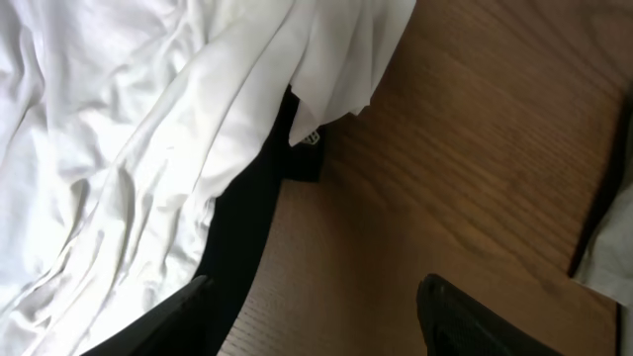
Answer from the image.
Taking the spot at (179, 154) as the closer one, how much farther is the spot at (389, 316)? It's 4.6 cm farther away.
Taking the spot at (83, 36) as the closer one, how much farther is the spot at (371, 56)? It's 4.8 cm farther away.
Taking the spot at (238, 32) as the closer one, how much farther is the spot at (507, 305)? It's 6.0 cm farther away.
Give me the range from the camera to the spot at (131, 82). It's about 20.4 cm away.
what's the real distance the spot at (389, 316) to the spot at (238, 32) Just about 24.4 cm.
